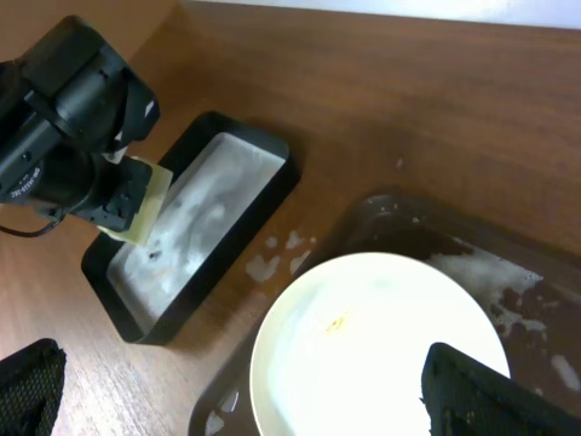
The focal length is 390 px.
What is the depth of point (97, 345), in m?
0.481
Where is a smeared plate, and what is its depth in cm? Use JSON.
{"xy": [356, 321], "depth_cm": 32.6}
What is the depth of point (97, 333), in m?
0.492
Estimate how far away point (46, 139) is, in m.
0.245
